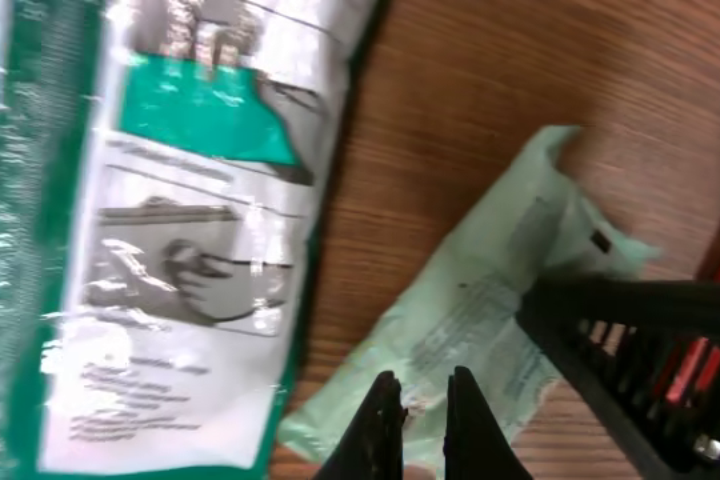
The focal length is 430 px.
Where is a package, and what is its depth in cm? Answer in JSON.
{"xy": [534, 232], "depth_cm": 13.9}
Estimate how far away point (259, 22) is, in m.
0.10
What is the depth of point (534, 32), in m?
0.14
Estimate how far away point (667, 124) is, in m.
0.17
